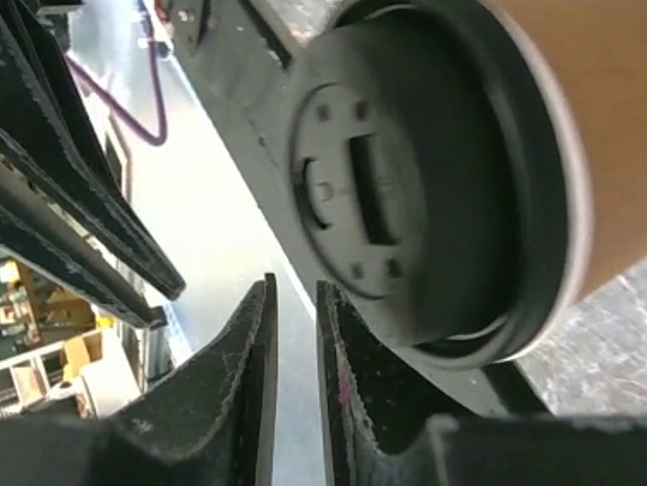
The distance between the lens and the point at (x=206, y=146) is 21.4 in.
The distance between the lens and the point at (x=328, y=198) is 6.4 in.
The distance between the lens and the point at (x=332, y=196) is 6.3 in.
